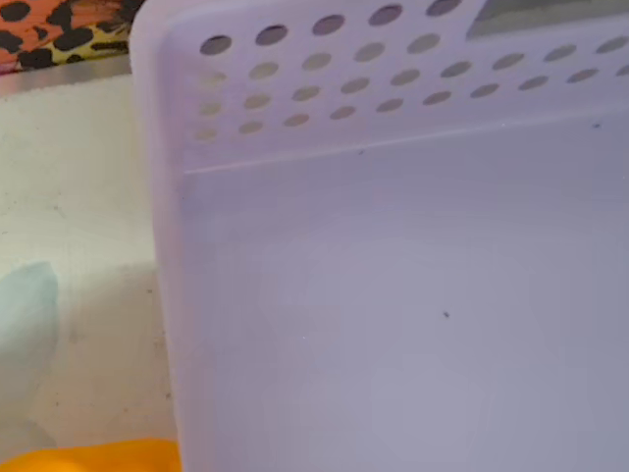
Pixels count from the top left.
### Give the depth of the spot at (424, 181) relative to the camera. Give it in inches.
9.8

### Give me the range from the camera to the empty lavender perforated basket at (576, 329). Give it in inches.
9.6

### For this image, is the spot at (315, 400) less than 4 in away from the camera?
no

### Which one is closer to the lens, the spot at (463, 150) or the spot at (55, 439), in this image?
spot at (55, 439)

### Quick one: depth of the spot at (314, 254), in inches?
9.2

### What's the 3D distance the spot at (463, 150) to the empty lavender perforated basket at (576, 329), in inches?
2.4

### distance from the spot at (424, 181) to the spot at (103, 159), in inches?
4.3

